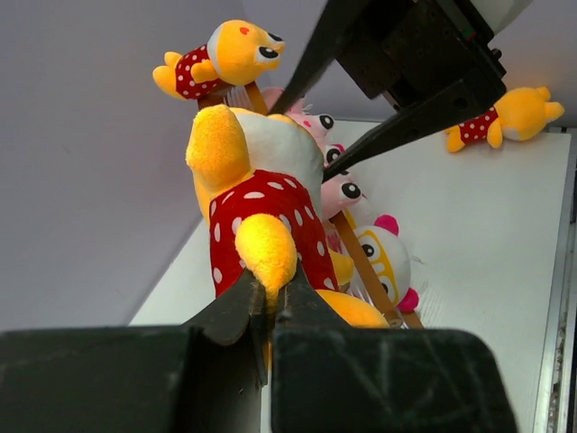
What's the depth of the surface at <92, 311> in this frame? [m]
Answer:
0.665 meters
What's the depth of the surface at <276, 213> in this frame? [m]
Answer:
0.143 meters
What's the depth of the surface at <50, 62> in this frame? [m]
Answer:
0.535 meters
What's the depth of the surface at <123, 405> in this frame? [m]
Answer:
0.030 meters
